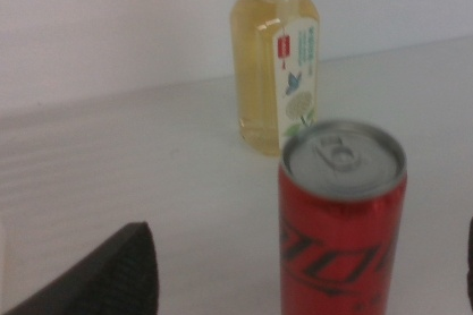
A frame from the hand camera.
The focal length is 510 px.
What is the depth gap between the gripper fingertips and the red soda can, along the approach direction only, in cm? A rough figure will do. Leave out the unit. 9
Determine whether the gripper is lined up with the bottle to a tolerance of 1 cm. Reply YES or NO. NO
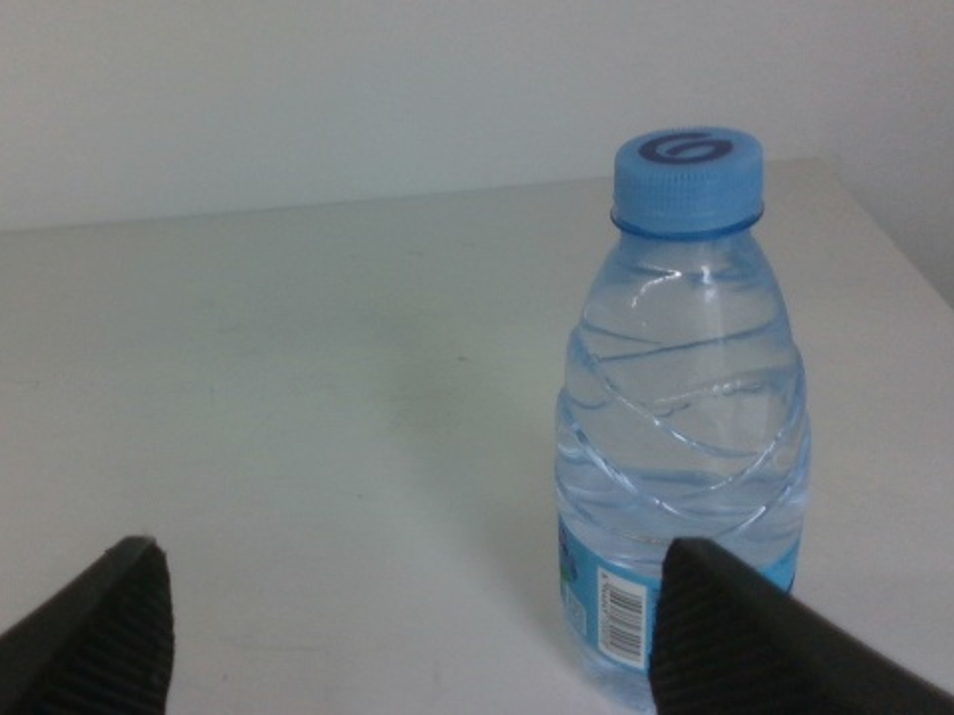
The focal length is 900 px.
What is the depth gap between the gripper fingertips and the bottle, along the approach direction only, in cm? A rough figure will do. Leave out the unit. 9
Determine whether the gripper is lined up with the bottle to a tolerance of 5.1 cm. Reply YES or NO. NO
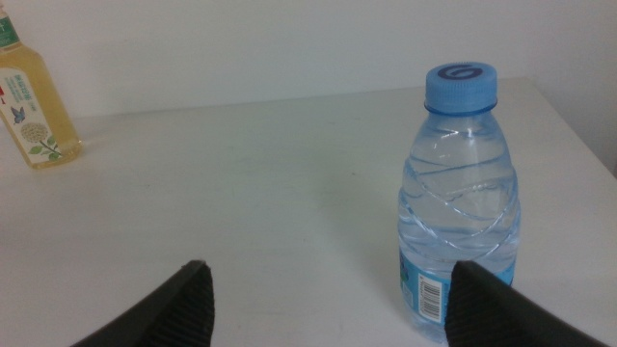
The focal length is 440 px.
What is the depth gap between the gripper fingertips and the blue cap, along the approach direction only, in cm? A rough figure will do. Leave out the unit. 9
